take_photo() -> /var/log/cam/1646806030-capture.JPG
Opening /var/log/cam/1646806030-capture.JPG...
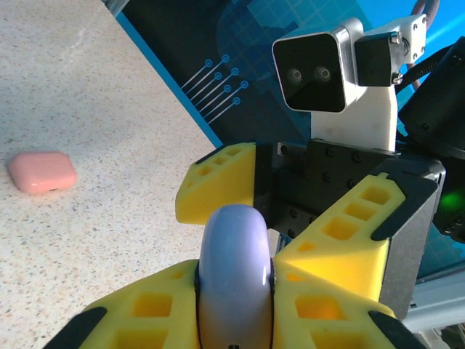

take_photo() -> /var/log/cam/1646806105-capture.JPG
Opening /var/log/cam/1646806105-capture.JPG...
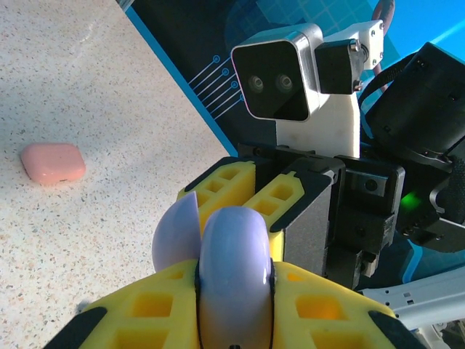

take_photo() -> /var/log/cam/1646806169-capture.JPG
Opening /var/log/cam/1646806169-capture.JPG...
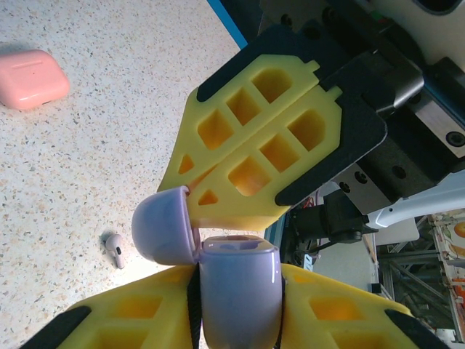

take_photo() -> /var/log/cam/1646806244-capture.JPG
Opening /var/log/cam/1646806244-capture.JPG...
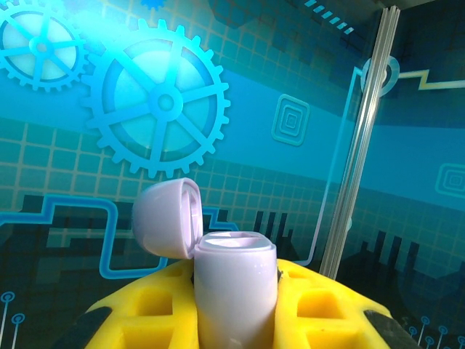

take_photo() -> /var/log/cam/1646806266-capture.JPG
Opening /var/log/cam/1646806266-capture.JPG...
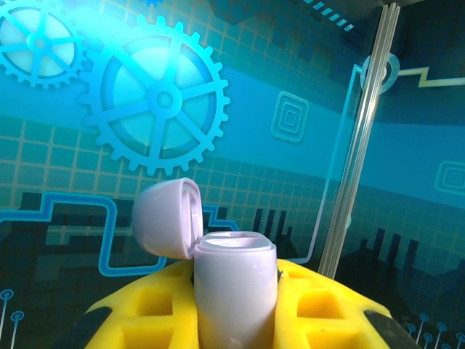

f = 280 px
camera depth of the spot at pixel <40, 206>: 45 centimeters
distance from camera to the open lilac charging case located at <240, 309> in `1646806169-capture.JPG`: 7 centimeters
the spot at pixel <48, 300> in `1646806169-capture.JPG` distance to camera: 22 centimeters
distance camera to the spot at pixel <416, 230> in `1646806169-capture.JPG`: 187 centimeters
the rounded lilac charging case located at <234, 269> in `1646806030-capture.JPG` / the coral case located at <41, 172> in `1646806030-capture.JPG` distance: 29 centimeters
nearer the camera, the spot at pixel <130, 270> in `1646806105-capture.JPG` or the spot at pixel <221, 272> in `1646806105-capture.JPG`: the spot at pixel <221, 272> in `1646806105-capture.JPG`
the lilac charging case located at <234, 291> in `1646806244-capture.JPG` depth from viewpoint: 6 centimeters
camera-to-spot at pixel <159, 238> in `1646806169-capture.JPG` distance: 8 centimeters
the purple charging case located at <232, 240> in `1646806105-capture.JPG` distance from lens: 7 centimeters
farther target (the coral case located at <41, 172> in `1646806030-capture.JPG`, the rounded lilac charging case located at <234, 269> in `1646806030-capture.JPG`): the coral case
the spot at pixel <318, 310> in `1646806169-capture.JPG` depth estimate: 7 centimeters
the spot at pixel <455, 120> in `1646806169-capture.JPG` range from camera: 9 centimeters
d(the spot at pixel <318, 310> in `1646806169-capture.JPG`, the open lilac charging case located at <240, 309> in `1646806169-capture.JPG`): 2 centimeters
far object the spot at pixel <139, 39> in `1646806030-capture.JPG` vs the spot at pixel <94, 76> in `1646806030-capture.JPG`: the spot at pixel <139, 39> in `1646806030-capture.JPG`
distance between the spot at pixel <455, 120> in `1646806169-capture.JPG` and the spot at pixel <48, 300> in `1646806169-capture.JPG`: 28 centimeters
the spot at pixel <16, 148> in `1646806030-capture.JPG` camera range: 30 centimeters
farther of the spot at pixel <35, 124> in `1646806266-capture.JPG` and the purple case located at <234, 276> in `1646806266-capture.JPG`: the spot at pixel <35, 124> in `1646806266-capture.JPG`
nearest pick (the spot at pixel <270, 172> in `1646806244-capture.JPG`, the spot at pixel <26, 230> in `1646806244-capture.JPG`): the spot at pixel <26, 230> in `1646806244-capture.JPG`
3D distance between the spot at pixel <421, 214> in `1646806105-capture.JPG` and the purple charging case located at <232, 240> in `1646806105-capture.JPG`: 19 centimeters
